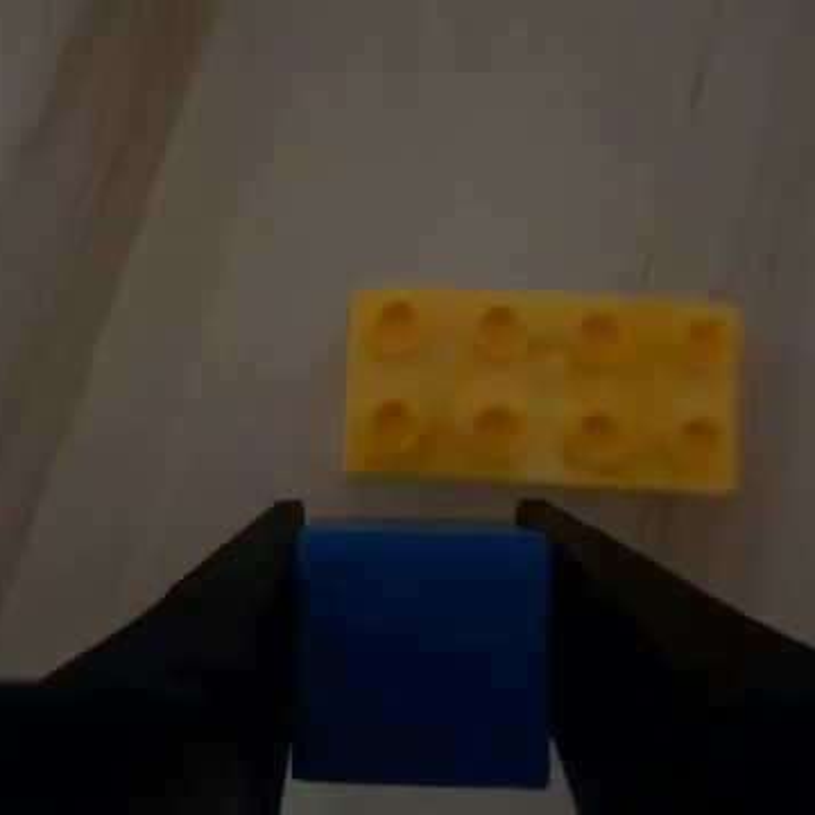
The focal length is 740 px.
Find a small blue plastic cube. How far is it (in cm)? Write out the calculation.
Position in the image: (419, 657)
Opposite edges: (297, 652), (548, 657)
Size in the image = sqrt((548 - 297)**2 + (657 - 652)**2) = 251 px
True size ~ 2.9 cm
Distance from the camera = focal length * true size / size in the image = 740 * 2.9 / 251 = 8.5 cm
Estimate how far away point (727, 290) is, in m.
0.14
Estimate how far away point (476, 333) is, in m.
0.12
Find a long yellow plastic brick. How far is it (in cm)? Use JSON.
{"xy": [542, 388], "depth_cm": 11.9}
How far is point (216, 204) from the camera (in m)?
0.14
